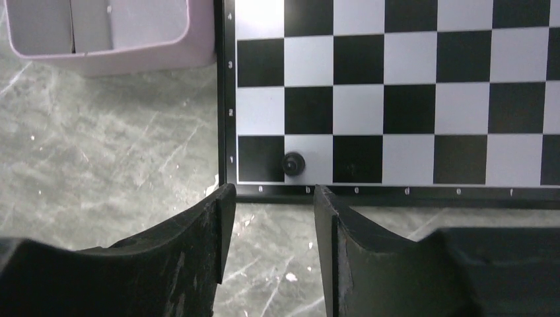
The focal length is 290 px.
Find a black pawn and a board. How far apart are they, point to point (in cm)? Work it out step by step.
Black pawn: at (292, 161), depth ≈ 18.8 cm
Board: at (401, 88), depth ≈ 18.0 cm
Offset in the image plane ≈ 8.2 cm
Depth offset = 18.8 - 18.0 = 0.8 cm
Distance = √(offset in the image plane² + depth offset²) = √(8.2² + 0.8²) = 8.2 cm
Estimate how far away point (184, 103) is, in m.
0.213
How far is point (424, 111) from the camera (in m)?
0.179
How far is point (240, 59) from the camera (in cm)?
19.0
